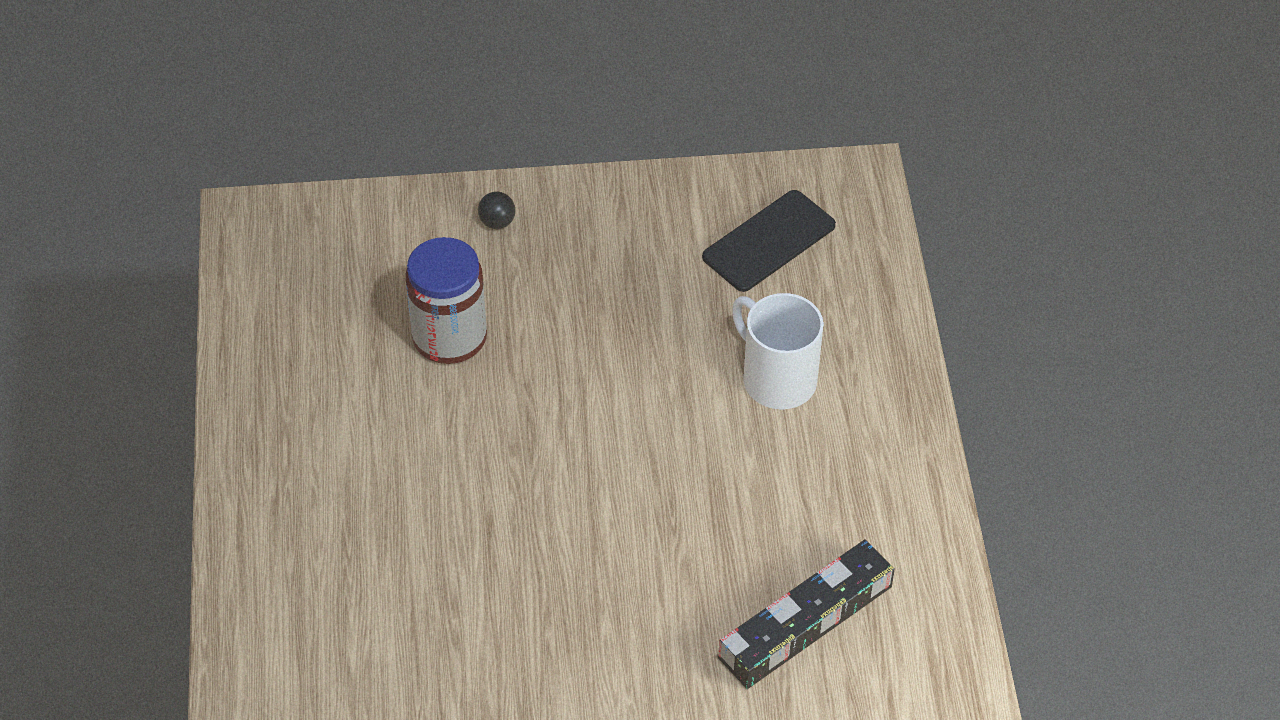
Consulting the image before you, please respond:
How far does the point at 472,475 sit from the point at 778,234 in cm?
46.5

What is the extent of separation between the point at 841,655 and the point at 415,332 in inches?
22.91

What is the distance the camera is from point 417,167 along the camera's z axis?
12.055ft

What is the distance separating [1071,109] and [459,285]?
1566 millimetres

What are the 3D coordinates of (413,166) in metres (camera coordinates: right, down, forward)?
(-0.349, -0.299, 3.676)

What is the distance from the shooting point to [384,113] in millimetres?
3743

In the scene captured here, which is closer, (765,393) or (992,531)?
(765,393)

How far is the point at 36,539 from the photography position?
3.259 m

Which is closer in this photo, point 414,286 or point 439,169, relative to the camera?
point 414,286

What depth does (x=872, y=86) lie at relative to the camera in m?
3.784

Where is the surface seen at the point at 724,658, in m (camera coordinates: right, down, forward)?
(0.084, 0.295, 2.355)

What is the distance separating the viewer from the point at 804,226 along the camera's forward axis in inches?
106.32

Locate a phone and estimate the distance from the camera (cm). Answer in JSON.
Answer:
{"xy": [768, 240], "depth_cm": 268.8}

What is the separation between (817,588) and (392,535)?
1.450ft

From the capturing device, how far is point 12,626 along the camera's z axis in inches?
125.04

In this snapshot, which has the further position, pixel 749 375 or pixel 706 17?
pixel 706 17

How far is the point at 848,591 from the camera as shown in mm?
2375

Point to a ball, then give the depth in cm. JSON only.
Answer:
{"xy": [496, 210], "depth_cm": 267.4}

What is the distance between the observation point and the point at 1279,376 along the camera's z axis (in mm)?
3440
